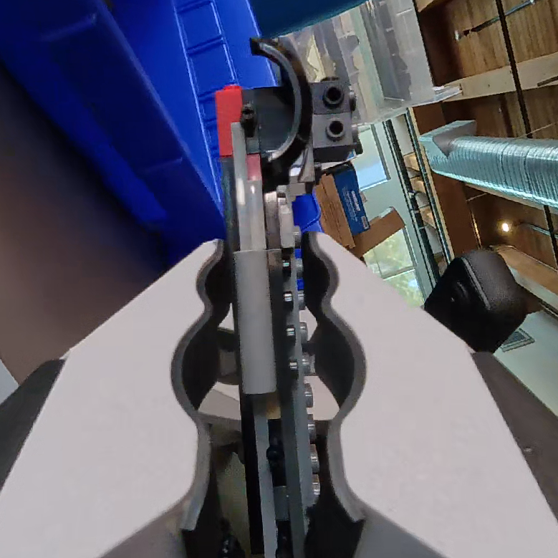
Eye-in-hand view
Where along the depth axis is the surface at (114,481), counting from the camera?
2.9 inches

Estimate the real-world distance between the surface at (309,127) and the surface at (513,306).
7.0 inches

Camera-to-surface at (152,112) range?
9.7 inches

For my depth test, please say which of the surface at (309,127) and the surface at (29,126) is the farther object.
the surface at (29,126)

Based on this photo, what's the distance between the surface at (29,126) and the surface at (152,112)?
2.0 inches

Distance of the surface at (513,306) from camera < 6 inches? (Y/N)
N

How far does the camera sit from the surface at (9,418)?
3.2 inches

